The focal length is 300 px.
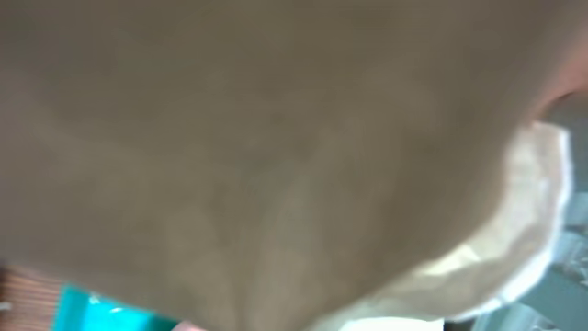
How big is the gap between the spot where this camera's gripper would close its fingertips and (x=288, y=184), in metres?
0.054

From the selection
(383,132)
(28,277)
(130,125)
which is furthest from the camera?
(28,277)

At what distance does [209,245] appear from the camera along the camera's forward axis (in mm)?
131

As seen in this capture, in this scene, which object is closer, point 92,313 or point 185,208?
point 185,208

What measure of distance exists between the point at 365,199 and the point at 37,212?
0.140 m

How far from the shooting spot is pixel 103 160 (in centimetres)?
12.8

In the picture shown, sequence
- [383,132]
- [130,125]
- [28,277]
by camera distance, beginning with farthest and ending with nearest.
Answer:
[28,277]
[383,132]
[130,125]

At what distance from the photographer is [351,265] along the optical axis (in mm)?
133

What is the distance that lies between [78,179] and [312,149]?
103 mm

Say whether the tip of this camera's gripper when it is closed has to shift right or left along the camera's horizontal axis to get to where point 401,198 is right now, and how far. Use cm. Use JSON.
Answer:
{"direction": "right", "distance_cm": 5.2}

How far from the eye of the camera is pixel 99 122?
0.423 ft

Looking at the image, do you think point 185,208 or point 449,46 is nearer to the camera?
point 185,208

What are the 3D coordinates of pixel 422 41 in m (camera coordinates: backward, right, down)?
(-0.154, 0.066, -0.065)

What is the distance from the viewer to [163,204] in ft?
0.432

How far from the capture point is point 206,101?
0.453 ft

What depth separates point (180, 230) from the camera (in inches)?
5.14

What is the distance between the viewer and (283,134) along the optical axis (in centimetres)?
14.6

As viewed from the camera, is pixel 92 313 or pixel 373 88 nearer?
pixel 373 88

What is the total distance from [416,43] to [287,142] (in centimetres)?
8.5

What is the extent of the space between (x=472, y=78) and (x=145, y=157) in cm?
17.1

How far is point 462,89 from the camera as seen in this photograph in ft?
0.523

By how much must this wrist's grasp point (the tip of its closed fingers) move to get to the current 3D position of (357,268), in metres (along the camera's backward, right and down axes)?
(-0.037, 0.029, 0.011)

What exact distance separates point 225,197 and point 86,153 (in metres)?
0.062

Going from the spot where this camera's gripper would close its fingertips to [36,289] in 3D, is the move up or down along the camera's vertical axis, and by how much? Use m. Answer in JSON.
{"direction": "down", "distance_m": 0.059}

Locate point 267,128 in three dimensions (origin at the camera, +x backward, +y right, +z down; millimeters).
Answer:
(-144, -14, -19)

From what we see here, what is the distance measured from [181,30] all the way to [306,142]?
0.248 feet

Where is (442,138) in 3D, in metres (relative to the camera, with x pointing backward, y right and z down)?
(-0.156, 0.077, -0.015)
